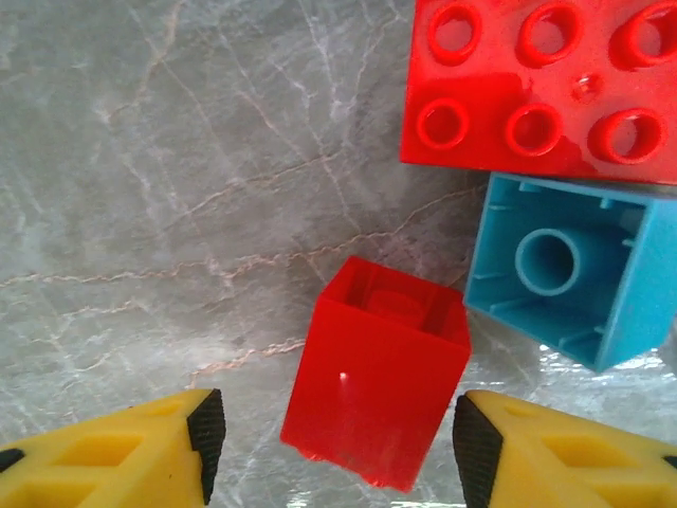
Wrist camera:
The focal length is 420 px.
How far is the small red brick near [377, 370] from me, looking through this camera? 3.3 inches
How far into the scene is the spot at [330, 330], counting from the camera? 3.3 inches
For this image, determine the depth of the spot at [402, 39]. 3.8 inches
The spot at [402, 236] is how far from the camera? 4.2 inches
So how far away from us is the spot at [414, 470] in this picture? 3.4 inches
